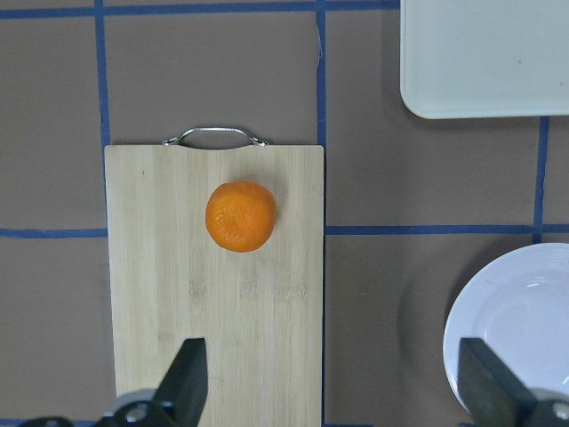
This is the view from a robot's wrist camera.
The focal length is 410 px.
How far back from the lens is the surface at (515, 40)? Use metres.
approximately 0.433 m
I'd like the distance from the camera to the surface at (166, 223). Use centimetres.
approximately 45.9 cm
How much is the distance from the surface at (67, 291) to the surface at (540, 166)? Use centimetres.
approximately 55.6 cm
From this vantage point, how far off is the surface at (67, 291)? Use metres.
approximately 0.486 m
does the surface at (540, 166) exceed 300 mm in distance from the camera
yep
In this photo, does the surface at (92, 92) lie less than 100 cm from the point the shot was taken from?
yep
